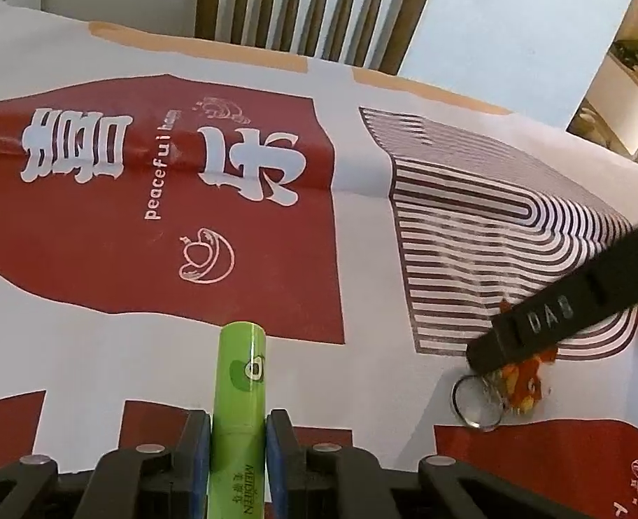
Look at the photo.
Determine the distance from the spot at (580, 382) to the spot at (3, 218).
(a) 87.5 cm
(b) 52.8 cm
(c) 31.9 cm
(c) 31.9 cm
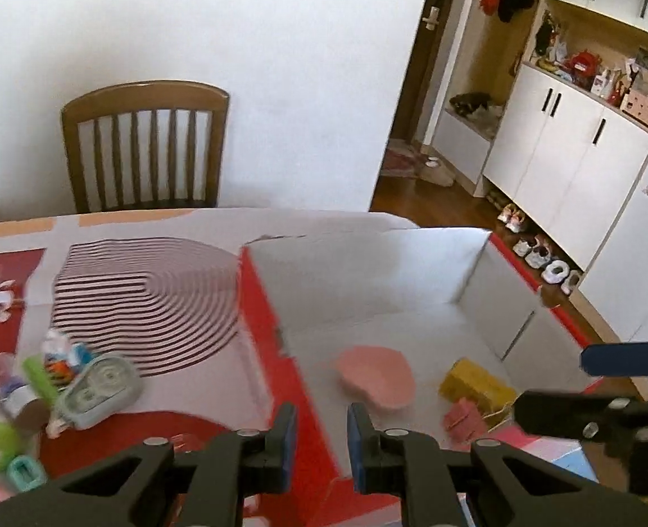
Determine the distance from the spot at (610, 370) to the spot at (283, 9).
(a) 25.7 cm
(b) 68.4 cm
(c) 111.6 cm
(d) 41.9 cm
(c) 111.6 cm
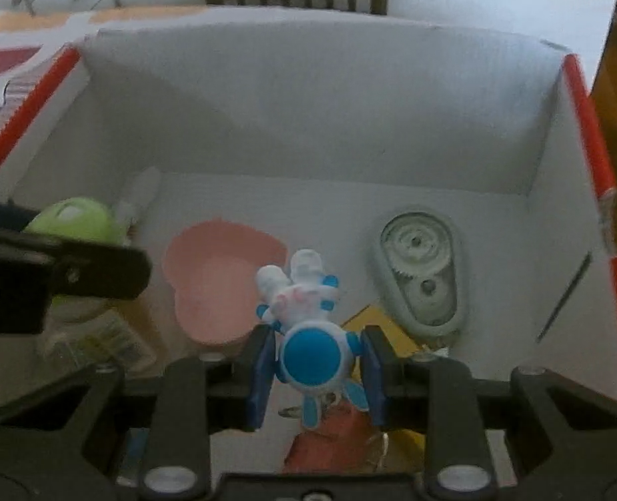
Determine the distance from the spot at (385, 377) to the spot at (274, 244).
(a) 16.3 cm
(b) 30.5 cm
(a) 16.3 cm
